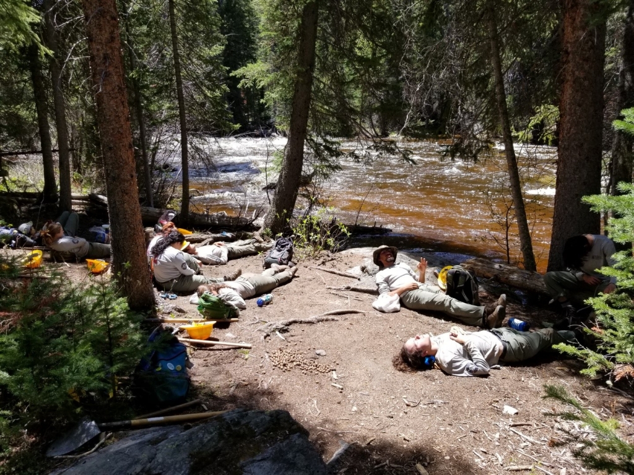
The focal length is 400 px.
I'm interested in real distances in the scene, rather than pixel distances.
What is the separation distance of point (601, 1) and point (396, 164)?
17736 millimetres

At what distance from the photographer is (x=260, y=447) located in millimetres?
2766

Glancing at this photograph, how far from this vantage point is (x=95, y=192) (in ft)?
47.3

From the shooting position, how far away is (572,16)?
20.9 ft

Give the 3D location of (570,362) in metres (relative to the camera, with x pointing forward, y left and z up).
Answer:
(5.09, -3.20, -1.58)

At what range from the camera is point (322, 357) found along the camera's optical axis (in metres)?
5.14

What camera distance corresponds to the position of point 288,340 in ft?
17.9

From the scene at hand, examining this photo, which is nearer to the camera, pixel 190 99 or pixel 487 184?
pixel 190 99

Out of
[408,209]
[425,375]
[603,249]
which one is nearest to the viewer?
[425,375]

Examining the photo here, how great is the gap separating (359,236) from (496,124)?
16.0 ft

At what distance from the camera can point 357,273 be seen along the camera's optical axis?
8133mm

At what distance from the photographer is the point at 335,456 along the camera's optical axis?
10.9 ft

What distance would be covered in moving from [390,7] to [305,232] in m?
5.66

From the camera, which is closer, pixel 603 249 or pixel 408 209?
pixel 603 249

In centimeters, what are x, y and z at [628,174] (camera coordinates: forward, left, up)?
(747, -576, 117)

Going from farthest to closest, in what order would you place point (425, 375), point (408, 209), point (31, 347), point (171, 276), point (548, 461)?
point (408, 209)
point (171, 276)
point (425, 375)
point (548, 461)
point (31, 347)

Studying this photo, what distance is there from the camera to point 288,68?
941 centimetres

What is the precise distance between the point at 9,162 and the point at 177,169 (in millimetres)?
7800

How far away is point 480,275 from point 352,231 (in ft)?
15.7

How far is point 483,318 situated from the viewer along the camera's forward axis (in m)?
6.07

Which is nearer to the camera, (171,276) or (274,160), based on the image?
(171,276)

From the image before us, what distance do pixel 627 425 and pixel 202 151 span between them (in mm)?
11320

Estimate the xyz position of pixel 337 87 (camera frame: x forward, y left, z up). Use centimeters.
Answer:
(1024, -51, 381)
